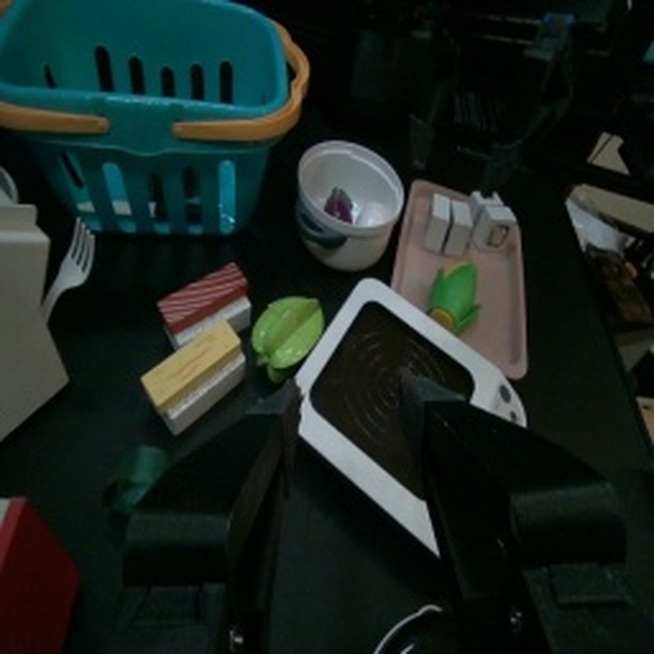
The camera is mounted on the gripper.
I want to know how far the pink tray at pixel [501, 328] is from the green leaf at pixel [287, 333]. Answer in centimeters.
25.2 cm

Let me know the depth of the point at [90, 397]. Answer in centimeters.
31.9 cm

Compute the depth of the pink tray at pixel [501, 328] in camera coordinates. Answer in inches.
17.6 in

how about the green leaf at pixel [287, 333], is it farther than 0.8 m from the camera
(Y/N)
N

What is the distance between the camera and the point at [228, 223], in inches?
16.6 in

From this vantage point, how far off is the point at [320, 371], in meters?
0.328 m

